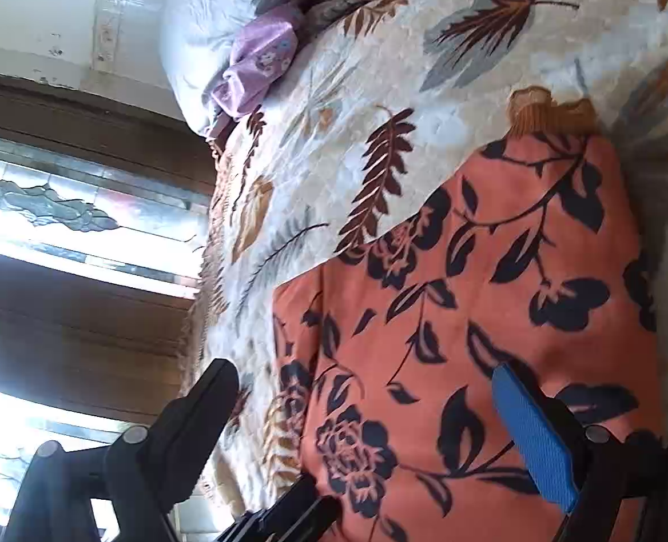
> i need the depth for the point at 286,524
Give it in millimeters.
209 mm
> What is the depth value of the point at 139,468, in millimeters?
61 mm
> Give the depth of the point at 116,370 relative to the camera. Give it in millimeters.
891 mm
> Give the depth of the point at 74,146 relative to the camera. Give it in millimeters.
879 mm
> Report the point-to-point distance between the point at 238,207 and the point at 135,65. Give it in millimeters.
816 mm
